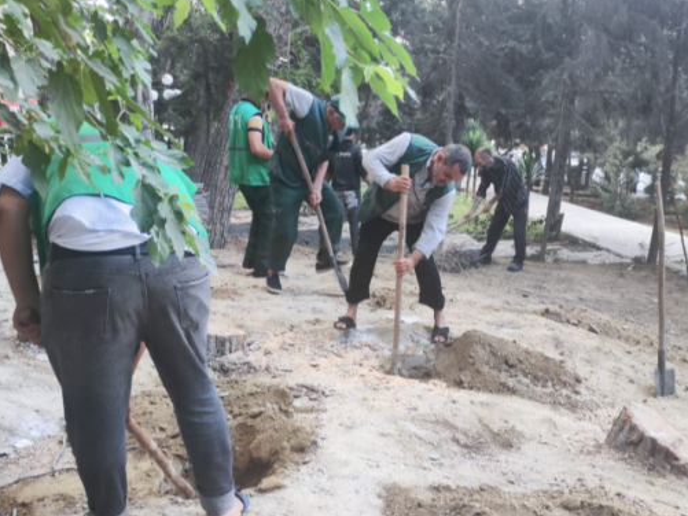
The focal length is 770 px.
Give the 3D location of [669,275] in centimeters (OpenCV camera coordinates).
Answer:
(469, 25, 1096)

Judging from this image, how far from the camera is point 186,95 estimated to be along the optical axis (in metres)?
14.8

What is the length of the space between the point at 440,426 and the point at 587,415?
50.8 inches

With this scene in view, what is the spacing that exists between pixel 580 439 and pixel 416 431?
104cm

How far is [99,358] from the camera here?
237 cm

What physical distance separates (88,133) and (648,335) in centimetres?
639

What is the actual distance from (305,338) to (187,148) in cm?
1183

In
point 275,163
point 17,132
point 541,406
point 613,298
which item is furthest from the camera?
point 613,298

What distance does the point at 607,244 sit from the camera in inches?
557

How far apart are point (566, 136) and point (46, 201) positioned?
1001 cm

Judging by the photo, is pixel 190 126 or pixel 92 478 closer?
pixel 92 478

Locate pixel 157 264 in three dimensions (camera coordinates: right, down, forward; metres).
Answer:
(-0.48, 0.02, 2.03)

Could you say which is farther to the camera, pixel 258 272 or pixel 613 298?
pixel 613 298

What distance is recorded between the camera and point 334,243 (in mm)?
7690

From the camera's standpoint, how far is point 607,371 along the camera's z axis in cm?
573

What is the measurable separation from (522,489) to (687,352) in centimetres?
427

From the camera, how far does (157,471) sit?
12.0 feet

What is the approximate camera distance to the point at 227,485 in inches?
107

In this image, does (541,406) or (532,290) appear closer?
(541,406)

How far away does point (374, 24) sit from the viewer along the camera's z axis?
171cm

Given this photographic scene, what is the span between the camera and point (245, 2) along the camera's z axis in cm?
148

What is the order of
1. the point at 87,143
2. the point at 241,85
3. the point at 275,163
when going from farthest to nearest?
the point at 275,163 > the point at 87,143 > the point at 241,85

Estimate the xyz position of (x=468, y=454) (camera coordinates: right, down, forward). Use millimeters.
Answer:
(629, 992, 3877)
